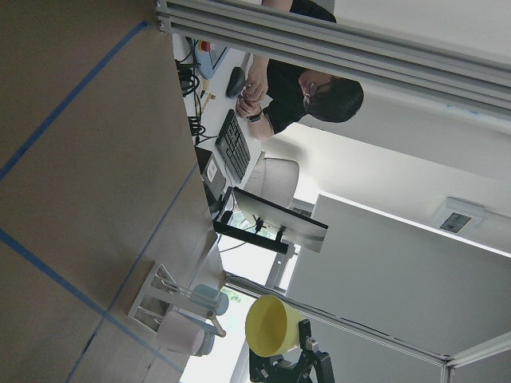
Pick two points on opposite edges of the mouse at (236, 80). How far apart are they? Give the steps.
True size ≈ 10.1 cm
Opposite edges: (232, 97), (241, 68)
Size in the image = √((241 - 232)² + (97 - 68)²) = 30 px
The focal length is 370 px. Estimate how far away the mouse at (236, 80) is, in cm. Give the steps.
Depth = focal length × true size / size in the image = 370 × 10.1 / 30 = 124.6 cm
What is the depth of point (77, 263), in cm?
58.3
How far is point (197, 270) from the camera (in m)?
1.185
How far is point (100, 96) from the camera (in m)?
0.516
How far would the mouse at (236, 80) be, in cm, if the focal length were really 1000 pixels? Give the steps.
Depth = focal length × true size / size in the image = 1000 × 10.1 / 30 = 336.7 cm
